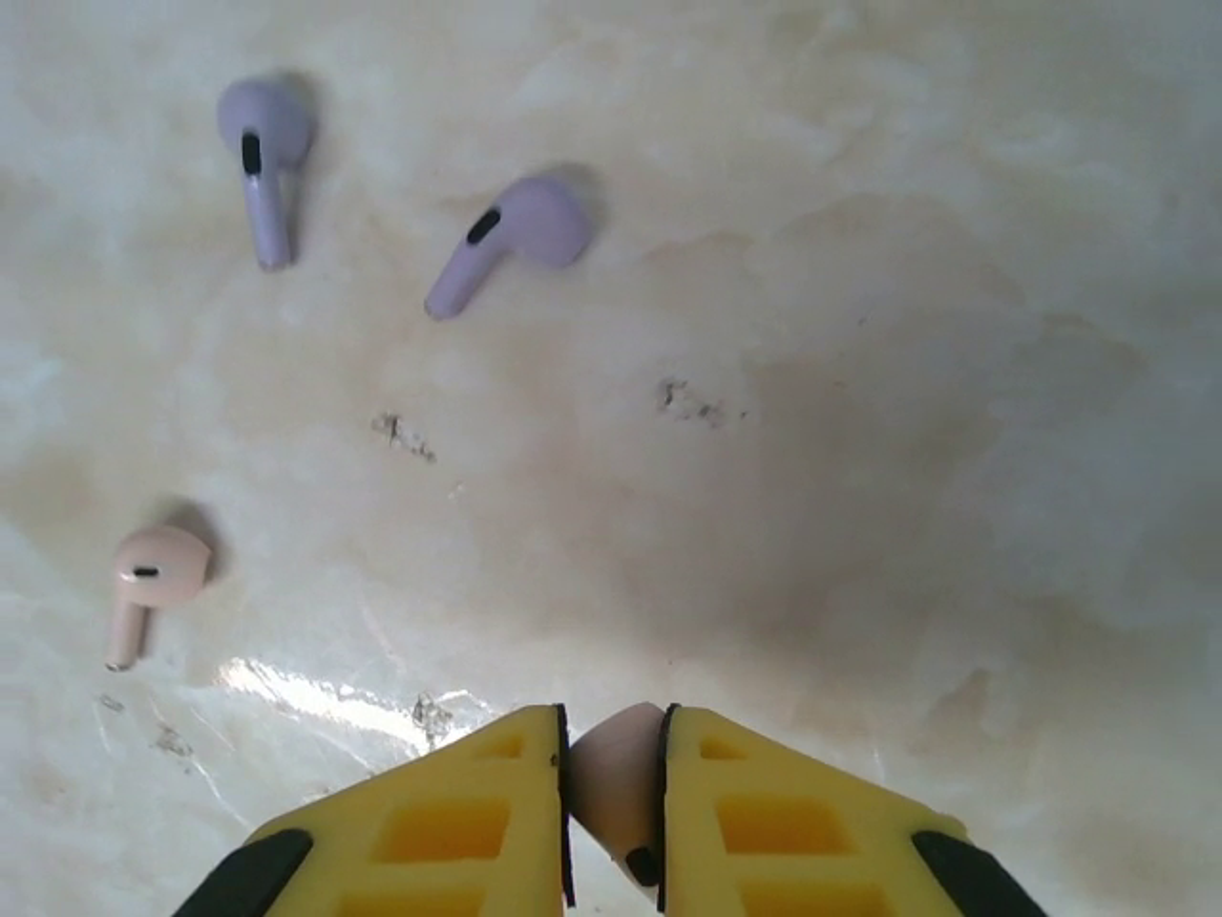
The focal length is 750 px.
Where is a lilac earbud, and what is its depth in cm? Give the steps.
Pixel: (537, 220)
Opposite edges: (445, 267), (578, 206)
Span in the image = √((578 - 445)² + (267 - 206)²) = 146 px
Physical span ≈ 2.6 cm
Depth = focal length · physical span / span in the image = 750 · 2.6 / 146 = 13.4 cm
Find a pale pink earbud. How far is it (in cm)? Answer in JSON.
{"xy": [159, 562], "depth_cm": 14.0}
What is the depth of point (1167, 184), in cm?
12.4
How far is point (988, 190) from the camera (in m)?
0.13
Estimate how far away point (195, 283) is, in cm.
14.6
